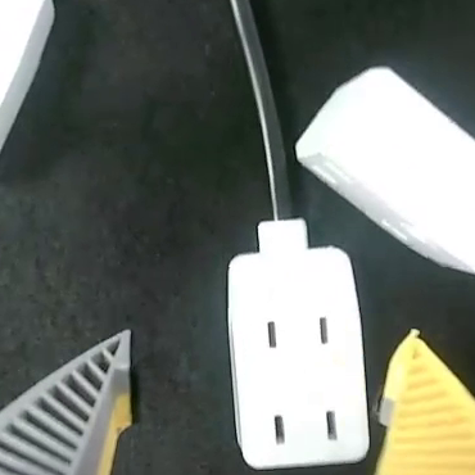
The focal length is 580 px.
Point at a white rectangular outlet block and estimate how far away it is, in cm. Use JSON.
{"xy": [297, 370], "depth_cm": 12.4}
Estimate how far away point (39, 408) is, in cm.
10.1
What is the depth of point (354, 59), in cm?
14.6
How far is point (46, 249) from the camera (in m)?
0.151
